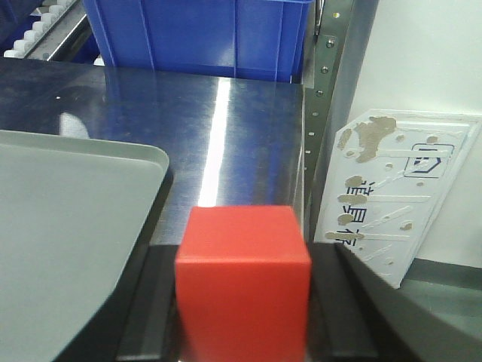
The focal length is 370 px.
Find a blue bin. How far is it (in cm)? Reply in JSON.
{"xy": [250, 39], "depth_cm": 54.8}
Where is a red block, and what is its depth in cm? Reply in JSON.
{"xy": [243, 263], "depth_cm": 8.6}
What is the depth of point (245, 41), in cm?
55.1
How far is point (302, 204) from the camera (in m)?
0.38
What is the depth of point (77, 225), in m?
0.35
